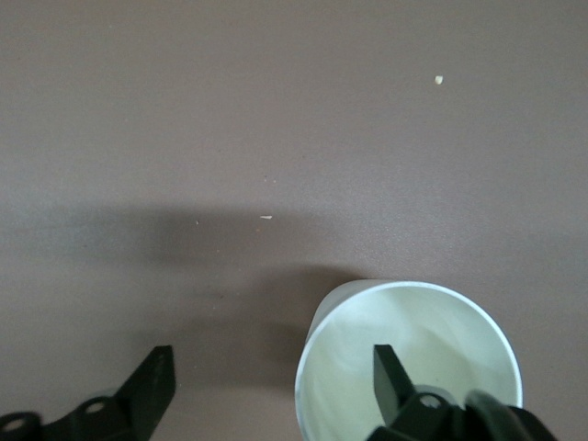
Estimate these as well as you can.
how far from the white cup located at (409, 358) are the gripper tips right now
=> 8 centimeters
